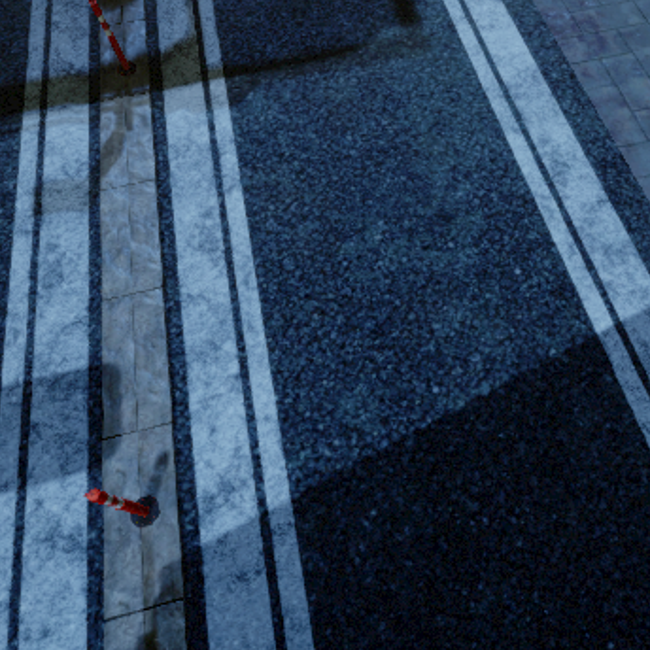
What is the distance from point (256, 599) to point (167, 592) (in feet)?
2.08

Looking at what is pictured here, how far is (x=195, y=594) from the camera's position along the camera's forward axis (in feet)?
15.9

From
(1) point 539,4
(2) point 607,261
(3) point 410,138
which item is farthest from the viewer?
(1) point 539,4

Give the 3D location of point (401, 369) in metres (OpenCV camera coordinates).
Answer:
(0.67, 0.34, 5.23)

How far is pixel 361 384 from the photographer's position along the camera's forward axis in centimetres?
522

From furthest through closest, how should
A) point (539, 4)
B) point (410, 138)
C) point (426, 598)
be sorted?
point (539, 4), point (410, 138), point (426, 598)

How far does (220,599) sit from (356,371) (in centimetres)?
189

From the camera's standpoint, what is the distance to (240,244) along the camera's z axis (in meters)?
5.85

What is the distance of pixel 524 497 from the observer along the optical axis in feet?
15.6

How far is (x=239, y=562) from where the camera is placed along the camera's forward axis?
486cm

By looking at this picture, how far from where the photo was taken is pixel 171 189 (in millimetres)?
6212

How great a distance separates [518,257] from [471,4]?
11.7ft

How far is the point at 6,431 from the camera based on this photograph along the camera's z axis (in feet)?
17.8

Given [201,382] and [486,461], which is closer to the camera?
[486,461]

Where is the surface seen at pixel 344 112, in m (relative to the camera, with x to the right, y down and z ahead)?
(0.22, -2.35, 6.34)

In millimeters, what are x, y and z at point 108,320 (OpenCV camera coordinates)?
(-1896, -98, 5674)

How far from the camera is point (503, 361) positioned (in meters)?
5.16

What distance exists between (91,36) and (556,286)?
6169 millimetres

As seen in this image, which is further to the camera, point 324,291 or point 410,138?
point 410,138

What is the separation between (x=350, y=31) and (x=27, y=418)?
522 cm

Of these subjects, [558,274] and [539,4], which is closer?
[558,274]

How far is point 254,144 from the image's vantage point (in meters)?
6.29

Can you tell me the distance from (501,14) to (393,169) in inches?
106
